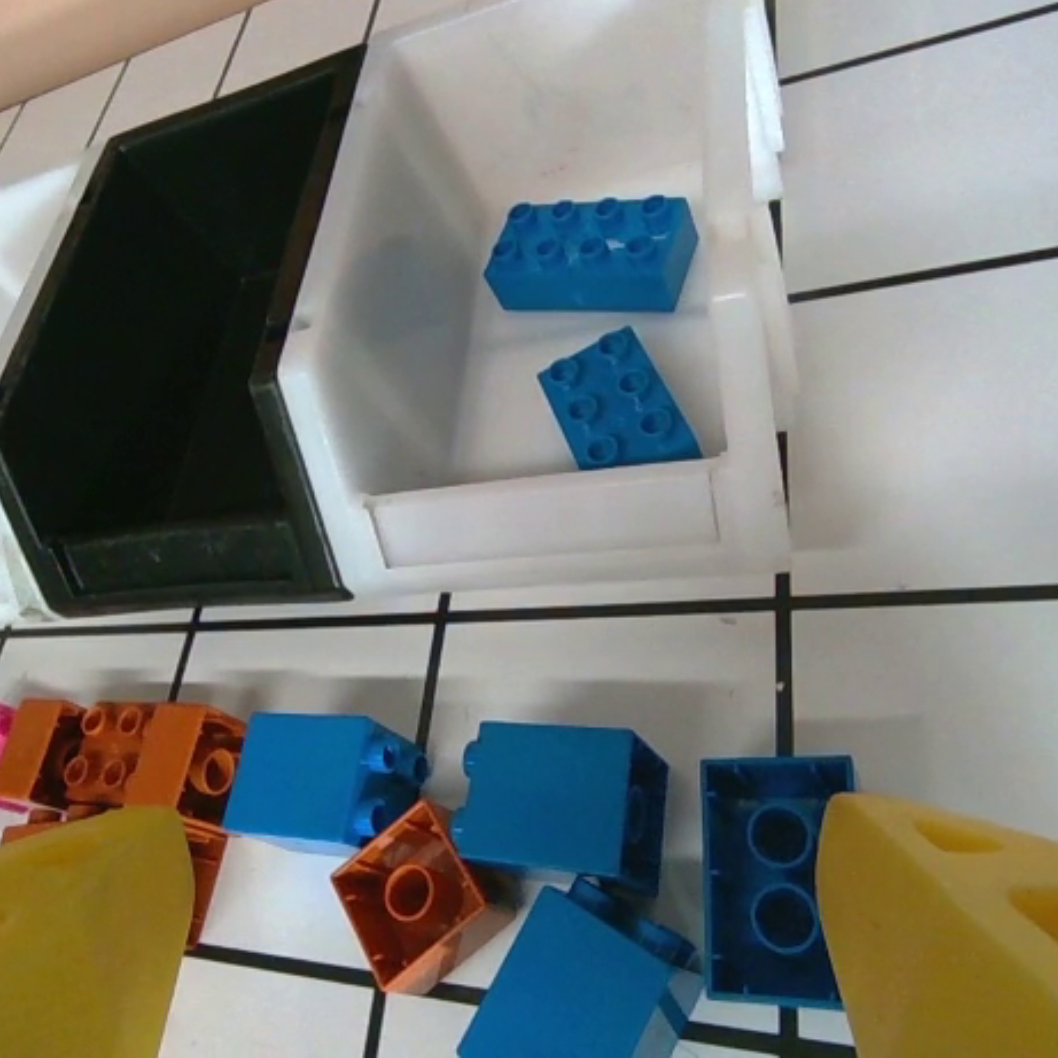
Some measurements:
Which object has less sideways clearance from the picture's right border, the blue lego at (595, 255) or the orange-brown lego at (421, 909)? Answer: the blue lego
Suppose a hand passes sideways just in front of the lens, blocking the orange-brown lego at (421, 909) earlier than the blue lego at (595, 255). From which side, right or left, did it enter? Answer: left
